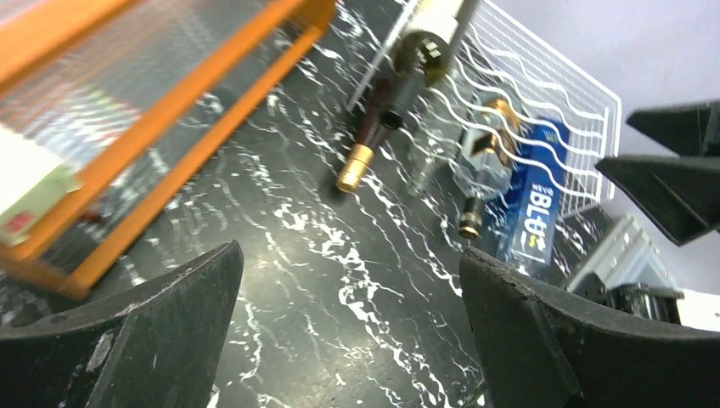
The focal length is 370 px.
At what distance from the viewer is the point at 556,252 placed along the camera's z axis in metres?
0.629

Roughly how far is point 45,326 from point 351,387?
416 millimetres

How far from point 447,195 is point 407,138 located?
4.42 inches

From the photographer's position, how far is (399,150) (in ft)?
1.896

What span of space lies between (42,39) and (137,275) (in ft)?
0.976

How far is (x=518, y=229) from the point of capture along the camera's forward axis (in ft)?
1.734

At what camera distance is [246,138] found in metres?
0.490

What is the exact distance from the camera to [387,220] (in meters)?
0.527

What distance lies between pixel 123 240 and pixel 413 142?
40.1 centimetres

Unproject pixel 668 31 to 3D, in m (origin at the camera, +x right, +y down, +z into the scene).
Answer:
(0.479, -0.268, 0.552)

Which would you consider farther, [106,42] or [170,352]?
[106,42]

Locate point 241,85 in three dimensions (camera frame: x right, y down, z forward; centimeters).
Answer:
(-15.7, -17.1, 51.4)

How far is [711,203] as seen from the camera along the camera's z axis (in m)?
0.245

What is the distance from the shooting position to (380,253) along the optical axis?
50.6cm

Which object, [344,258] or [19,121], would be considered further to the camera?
[344,258]

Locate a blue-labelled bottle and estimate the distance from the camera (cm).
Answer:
(531, 204), 54.6 cm

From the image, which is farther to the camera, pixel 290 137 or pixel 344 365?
pixel 290 137

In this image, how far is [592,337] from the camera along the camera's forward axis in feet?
0.215
